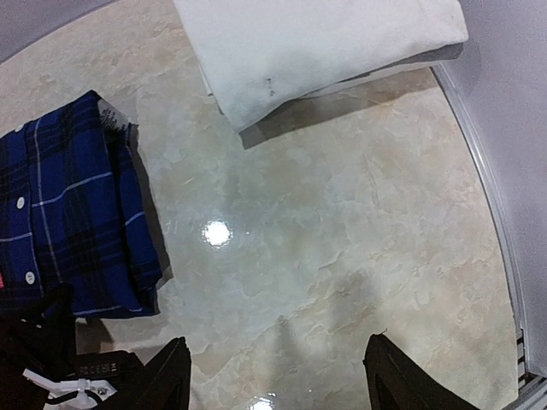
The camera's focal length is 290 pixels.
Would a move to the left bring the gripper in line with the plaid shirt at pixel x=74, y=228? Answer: Yes
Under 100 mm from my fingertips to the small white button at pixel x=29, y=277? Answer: No
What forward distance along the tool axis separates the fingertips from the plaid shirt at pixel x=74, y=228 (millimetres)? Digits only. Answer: 127
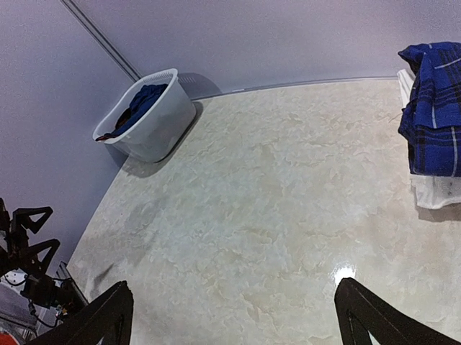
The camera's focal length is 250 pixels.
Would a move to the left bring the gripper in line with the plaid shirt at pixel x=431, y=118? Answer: No
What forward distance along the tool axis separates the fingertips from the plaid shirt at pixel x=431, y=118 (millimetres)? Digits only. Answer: 154
